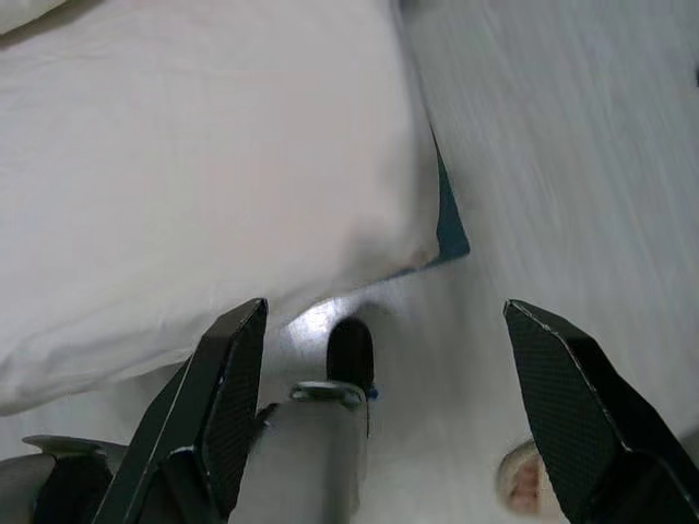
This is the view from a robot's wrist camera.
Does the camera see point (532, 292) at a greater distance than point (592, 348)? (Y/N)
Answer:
Y.
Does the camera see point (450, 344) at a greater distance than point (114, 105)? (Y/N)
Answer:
Y.
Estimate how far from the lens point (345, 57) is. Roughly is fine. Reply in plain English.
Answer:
The z-distance from the camera to point (345, 57) is 329 mm.
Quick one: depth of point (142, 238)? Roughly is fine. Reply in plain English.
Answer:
The camera is separated from point (142, 238) by 340 mm.
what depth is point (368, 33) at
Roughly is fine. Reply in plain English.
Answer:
Point (368, 33) sits 329 mm from the camera.
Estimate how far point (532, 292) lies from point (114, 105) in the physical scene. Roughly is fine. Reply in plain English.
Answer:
The direct distance between point (114, 105) and point (532, 292) works out to 585 mm.
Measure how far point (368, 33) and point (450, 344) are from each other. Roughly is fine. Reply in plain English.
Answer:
The distance of point (368, 33) from point (450, 344) is about 482 mm.
